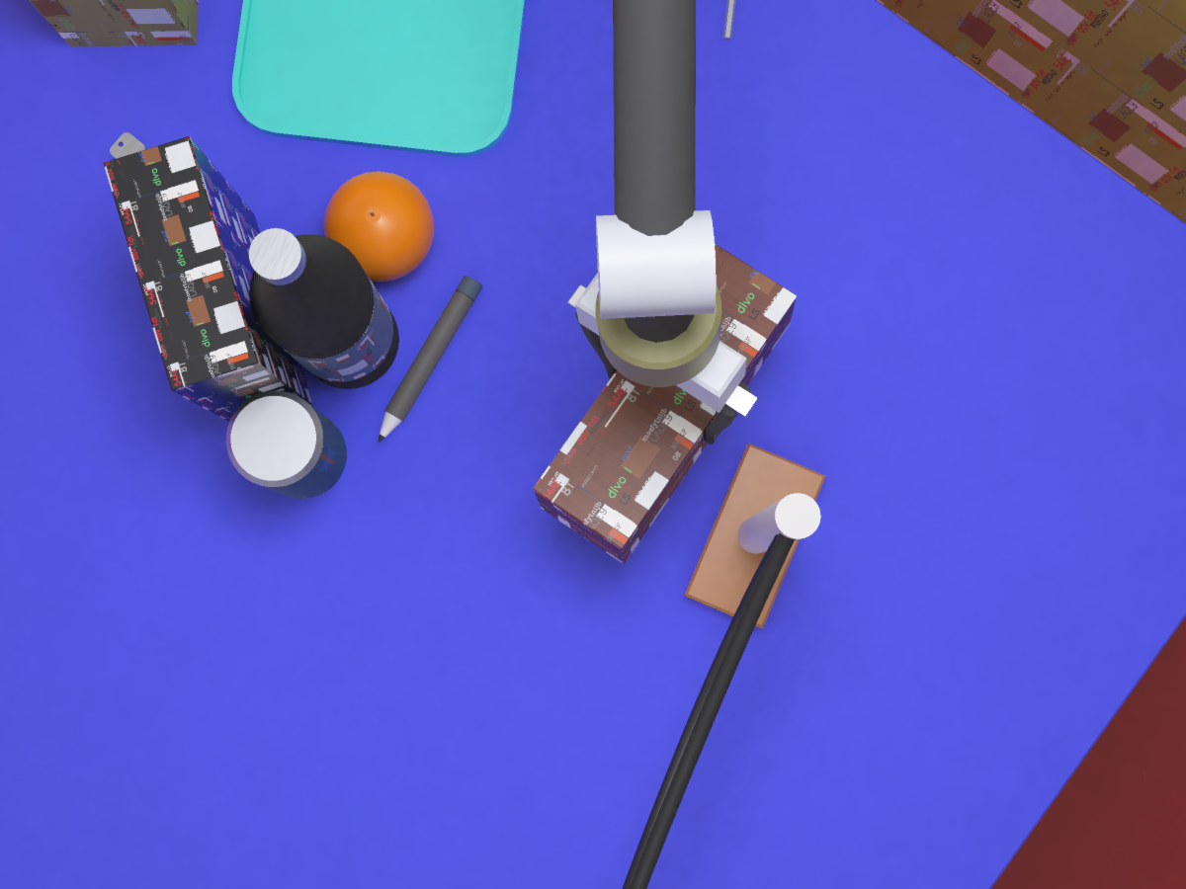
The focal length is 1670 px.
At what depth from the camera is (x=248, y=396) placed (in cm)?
114.2

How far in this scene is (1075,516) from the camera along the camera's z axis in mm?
1248

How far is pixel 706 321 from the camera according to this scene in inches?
36.79

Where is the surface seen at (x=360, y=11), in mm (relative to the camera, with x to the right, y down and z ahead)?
(-179, -334, 1282)

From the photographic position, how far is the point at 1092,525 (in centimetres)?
124.7

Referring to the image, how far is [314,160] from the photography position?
127.3cm

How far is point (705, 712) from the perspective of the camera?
1.014 metres

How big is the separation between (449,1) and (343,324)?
34.9 cm

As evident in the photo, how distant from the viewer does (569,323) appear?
126.1cm

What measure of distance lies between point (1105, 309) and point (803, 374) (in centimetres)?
23.6

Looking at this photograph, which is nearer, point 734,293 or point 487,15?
point 734,293

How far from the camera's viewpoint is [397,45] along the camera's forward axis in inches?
50.35

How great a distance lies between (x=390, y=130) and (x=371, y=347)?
8.25 inches

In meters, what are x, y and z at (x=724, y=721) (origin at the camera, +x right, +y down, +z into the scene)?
(0.098, 0.205, 1.231)

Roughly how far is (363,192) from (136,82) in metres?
0.223

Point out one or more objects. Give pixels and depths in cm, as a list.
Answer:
- marker (430,355): 124.1 cm
- box (199,277): 104.9 cm

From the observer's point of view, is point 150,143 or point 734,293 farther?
point 150,143

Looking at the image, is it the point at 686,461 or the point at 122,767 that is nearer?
the point at 686,461
